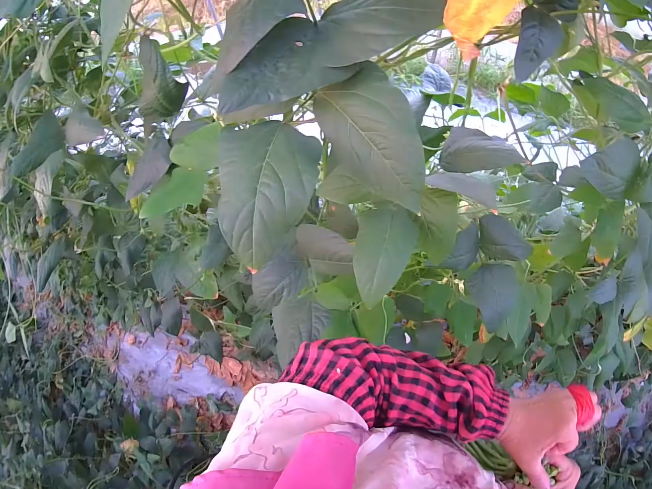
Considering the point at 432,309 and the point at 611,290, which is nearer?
the point at 611,290

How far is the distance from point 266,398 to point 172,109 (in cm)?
34.9

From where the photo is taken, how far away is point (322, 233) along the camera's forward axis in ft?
1.184

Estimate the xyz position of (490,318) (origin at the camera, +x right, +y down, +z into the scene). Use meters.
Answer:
(0.202, 0.097, 0.335)

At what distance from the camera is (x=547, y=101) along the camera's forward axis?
1.148 feet

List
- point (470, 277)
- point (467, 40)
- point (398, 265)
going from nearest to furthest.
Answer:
point (467, 40) → point (398, 265) → point (470, 277)

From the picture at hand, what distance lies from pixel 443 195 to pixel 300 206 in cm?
17.2

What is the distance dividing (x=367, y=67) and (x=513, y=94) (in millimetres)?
320

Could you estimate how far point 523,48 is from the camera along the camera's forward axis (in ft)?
0.528

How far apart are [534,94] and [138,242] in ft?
2.603

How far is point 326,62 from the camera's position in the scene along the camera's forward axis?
0.191m

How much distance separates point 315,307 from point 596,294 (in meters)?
0.378

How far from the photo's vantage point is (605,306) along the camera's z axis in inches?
14.10

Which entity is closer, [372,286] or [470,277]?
[372,286]

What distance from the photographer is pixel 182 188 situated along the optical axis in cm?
28.8

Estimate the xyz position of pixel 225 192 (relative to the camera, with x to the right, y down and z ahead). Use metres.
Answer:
(-0.067, -0.033, 0.194)

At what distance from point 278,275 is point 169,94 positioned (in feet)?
0.893

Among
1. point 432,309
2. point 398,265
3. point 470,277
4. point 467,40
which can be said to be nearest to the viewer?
point 467,40

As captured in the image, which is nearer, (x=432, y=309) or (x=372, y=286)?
(x=372, y=286)

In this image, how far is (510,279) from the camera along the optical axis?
0.339m

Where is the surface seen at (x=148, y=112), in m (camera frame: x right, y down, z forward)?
(-0.237, -0.162, 0.320)

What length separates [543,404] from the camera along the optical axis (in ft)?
0.743

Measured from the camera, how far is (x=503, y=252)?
36.2 cm
